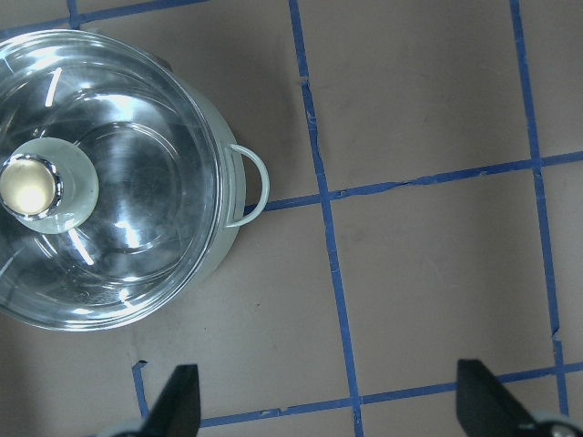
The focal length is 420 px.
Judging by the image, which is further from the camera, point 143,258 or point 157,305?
point 143,258

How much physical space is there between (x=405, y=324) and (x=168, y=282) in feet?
0.886

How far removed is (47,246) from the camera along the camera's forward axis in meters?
0.383

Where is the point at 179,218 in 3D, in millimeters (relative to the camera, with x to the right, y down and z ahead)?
(-105, 2, 378)

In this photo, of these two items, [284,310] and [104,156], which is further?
[284,310]

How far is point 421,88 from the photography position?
46.0 centimetres

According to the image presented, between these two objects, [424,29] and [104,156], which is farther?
[424,29]

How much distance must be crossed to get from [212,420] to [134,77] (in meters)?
0.383

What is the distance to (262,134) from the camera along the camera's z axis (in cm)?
46.7

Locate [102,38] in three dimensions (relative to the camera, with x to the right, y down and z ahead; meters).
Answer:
(-0.156, -0.142, 0.336)

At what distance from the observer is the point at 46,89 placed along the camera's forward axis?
36.7cm

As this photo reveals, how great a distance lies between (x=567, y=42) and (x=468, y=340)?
345 mm

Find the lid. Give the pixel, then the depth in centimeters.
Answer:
[138, 182], 38.0 centimeters

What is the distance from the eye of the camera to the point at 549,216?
0.467 metres

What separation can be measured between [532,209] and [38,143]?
1.566 ft

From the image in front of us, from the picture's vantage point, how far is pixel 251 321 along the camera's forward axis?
48.2 cm

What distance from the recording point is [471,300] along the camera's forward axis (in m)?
0.475

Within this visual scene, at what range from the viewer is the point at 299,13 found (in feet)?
1.501
